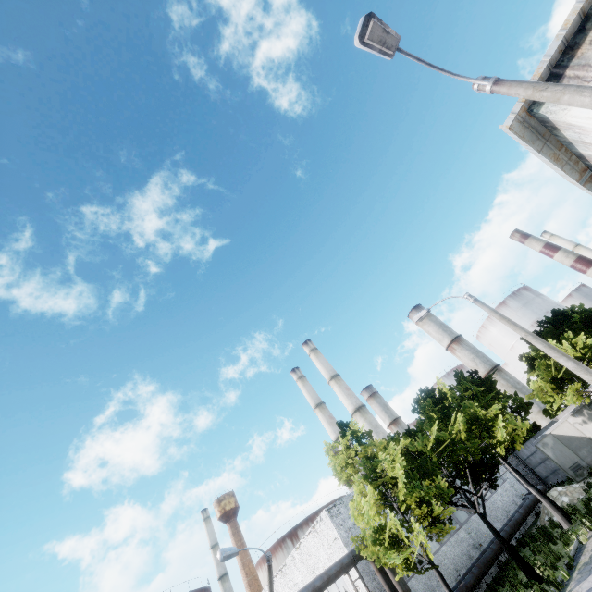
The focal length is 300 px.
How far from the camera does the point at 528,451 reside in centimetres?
2848

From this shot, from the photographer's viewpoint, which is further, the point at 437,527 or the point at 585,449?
the point at 585,449

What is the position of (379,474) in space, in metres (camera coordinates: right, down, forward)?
(4.18, 8.95, 14.80)

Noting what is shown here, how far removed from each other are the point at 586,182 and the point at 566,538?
18.3 meters

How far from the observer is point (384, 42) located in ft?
18.4

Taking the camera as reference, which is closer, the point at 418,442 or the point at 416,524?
the point at 416,524

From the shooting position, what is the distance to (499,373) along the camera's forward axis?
7044 centimetres

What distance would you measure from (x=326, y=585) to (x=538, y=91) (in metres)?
20.1

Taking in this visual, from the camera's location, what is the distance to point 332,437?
4694cm

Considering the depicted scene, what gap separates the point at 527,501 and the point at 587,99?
28.6m

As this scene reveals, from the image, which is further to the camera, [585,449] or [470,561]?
[585,449]

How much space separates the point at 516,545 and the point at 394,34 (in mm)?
30946

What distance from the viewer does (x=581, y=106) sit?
4859 millimetres

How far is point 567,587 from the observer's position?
11648mm

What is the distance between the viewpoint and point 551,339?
23.4 m

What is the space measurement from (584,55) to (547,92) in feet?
17.1

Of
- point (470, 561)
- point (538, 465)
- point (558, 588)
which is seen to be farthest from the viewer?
point (538, 465)

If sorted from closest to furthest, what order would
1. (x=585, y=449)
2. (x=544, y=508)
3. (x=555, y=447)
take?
(x=544, y=508) → (x=585, y=449) → (x=555, y=447)

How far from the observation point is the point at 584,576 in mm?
11445

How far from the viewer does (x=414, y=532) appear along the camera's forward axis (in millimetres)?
13430

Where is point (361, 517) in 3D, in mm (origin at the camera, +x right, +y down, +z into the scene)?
(3189, 10835, 14477)

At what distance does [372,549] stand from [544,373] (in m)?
18.0

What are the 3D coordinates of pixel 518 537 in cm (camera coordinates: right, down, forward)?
(1537, 1671, 2045)
